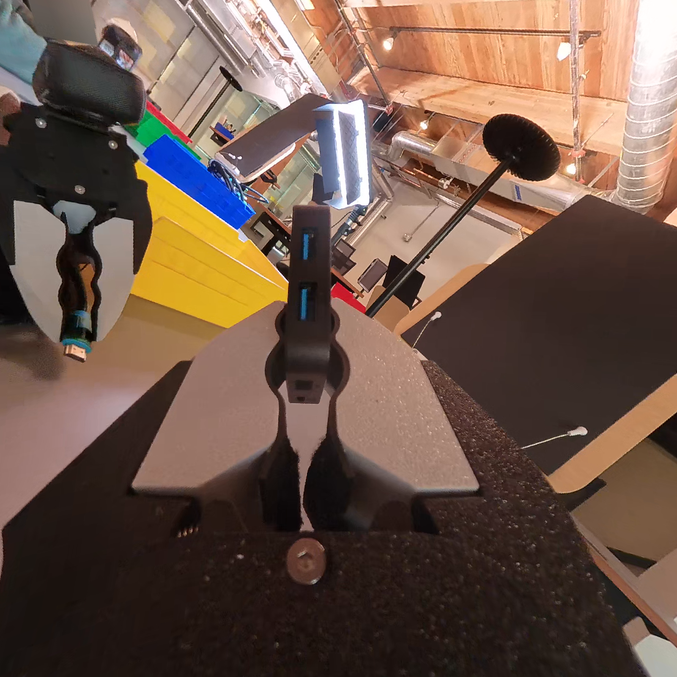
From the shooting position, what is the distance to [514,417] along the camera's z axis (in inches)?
19.62

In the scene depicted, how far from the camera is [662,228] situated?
581 mm

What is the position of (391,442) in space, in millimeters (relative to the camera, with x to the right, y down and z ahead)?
(11, 22, 75)

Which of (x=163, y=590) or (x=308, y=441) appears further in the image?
(x=308, y=441)

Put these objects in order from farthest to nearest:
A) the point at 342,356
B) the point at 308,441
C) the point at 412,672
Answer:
the point at 308,441 > the point at 342,356 > the point at 412,672

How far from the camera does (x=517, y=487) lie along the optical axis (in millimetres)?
69

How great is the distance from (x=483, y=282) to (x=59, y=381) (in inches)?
24.07

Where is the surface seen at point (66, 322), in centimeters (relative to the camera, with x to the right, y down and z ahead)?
(-19.3, -1.1, 22.5)

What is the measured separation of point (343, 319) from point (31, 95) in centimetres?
86.1

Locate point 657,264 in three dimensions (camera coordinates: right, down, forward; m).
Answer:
(0.477, -0.113, 0.551)

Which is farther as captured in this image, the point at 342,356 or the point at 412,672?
the point at 342,356

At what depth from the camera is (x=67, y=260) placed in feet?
0.757

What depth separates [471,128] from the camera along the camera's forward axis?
4.091 m

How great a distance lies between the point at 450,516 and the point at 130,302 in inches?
15.43

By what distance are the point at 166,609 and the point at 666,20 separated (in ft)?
8.451

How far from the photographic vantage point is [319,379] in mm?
104

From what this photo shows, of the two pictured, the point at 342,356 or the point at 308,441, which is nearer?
the point at 342,356

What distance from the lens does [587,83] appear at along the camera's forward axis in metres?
3.020

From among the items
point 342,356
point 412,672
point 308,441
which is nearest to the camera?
point 412,672

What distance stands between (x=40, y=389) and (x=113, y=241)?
0.110 meters

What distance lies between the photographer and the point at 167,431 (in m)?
0.072

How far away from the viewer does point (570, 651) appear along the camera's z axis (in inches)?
1.82

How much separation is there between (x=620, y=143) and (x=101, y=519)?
3.929m
